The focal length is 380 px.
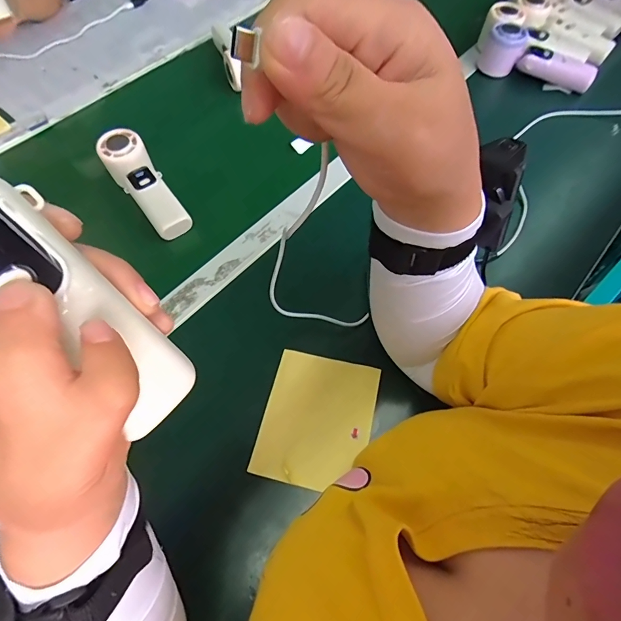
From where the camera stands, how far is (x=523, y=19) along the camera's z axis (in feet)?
1.953

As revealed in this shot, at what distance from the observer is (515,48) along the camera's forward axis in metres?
0.561

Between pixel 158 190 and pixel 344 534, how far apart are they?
43.2 cm

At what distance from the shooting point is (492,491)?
20.0 cm

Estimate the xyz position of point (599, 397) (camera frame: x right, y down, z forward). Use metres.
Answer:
(0.147, 0.044, 0.193)

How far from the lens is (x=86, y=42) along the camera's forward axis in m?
0.685

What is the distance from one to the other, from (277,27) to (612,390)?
8.54 inches

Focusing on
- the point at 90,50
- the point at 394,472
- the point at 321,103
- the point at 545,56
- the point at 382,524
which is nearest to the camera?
the point at 321,103

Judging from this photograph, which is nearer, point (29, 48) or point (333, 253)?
point (333, 253)

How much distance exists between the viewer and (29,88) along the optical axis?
61.9cm

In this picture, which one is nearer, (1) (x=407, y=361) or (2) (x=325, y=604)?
(2) (x=325, y=604)

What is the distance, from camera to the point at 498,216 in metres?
0.223

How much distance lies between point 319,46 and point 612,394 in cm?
20.6

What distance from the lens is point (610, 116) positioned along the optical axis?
1.704 feet

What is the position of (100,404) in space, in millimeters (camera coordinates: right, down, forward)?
(-57, 26, 103)

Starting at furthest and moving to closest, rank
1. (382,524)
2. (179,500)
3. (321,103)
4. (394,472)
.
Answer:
(179,500), (394,472), (382,524), (321,103)

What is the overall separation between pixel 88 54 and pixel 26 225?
2.554 feet

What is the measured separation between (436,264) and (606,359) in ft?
0.328

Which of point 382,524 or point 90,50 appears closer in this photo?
point 382,524

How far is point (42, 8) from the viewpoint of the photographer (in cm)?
76.3

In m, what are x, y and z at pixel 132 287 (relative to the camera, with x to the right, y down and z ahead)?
(-0.069, -0.009, 0.147)

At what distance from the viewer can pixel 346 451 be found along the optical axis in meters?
0.338

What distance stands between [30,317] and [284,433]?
0.262 metres
